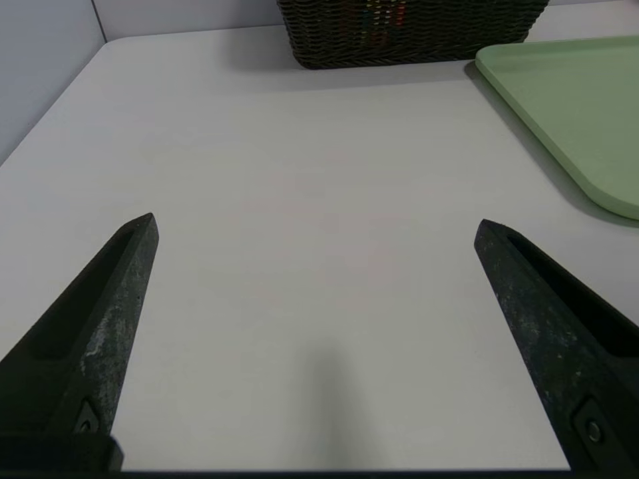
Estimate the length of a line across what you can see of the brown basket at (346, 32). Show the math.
Actual size ≈ 23.7 cm
Edges: (289, 34), (526, 34)
Size in pixels = 526 - 289 = 237 px
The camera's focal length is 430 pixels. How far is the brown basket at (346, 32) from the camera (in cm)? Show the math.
Distance from the camera = focal length × actual size / size in pixels = 430 × 23.7 / 237 = 43.0 cm
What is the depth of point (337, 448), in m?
0.170
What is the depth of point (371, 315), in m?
0.216
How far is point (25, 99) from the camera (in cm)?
39.7
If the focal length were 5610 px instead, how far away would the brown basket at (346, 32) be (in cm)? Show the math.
Distance from the camera = focal length × actual size / size in pixels = 5610 × 23.7 / 237 = 561.0 cm
